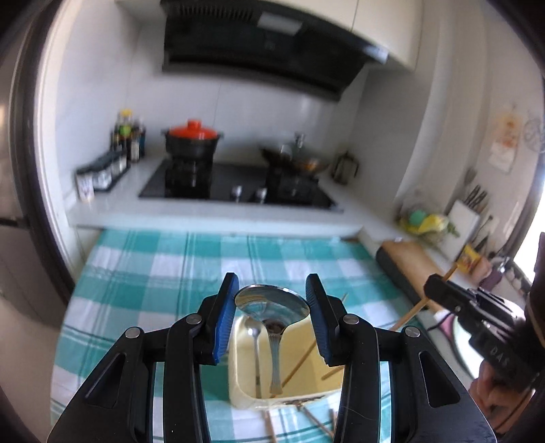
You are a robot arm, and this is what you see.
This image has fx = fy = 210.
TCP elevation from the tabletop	0.282 m
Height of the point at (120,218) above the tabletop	0.038 m
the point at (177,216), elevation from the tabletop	0.050 m
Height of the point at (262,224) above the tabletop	0.040 m
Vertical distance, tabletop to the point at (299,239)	0.000 m
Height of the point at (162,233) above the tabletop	0.000 m
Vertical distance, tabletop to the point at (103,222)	0.020 m
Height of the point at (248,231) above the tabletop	0.016 m
